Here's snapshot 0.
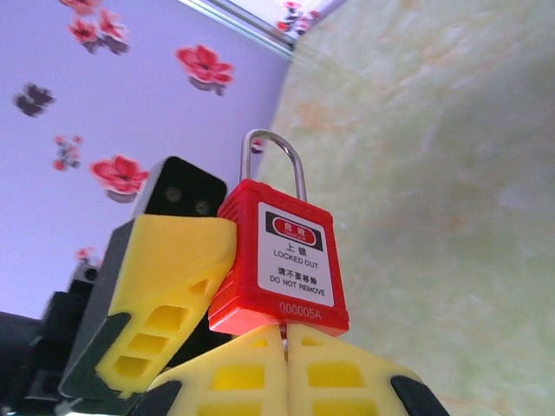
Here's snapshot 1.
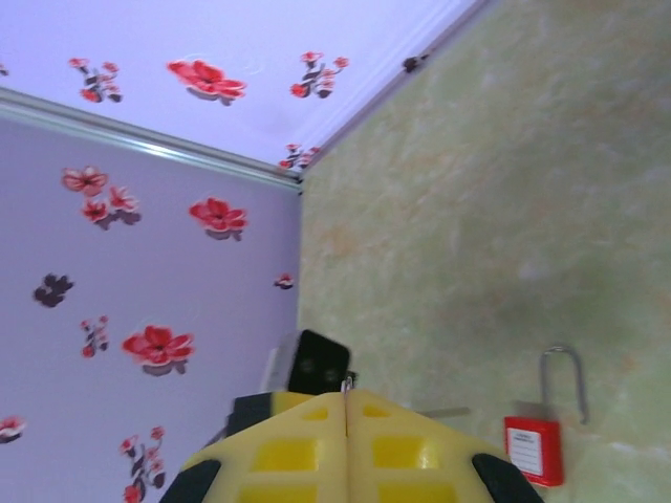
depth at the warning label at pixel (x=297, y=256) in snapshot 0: 103 mm
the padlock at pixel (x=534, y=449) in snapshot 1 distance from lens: 314 mm
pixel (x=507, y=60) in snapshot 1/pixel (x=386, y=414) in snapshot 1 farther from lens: Pixel (x=507, y=60) in snapshot 1
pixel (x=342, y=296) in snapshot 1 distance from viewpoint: 634 mm
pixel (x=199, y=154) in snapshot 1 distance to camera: 820 mm
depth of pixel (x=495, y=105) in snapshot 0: 248 mm
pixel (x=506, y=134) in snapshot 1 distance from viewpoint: 412 mm
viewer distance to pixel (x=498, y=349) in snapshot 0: 201 mm
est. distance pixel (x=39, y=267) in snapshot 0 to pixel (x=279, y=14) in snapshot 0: 656 mm
